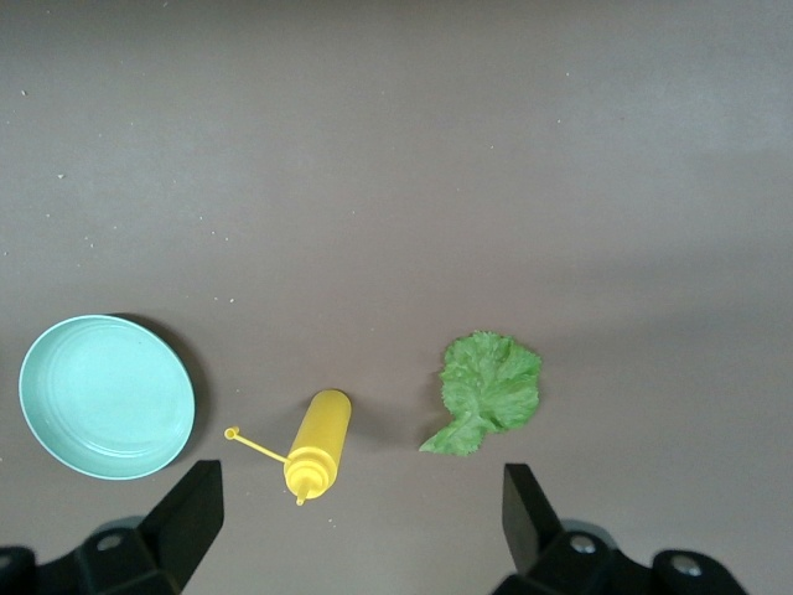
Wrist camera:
To measure how far the green lettuce leaf is from the gripper, holding the tape's zero end at the green lettuce leaf, which way would the tape run as seen from the camera, right or left?
(A) right
(B) left
=> B
Turning the picture a quarter turn clockwise, is the yellow squeeze bottle at pixel column 320, row 439 then above or below the green lettuce leaf?
(A) above
(B) below
=> A
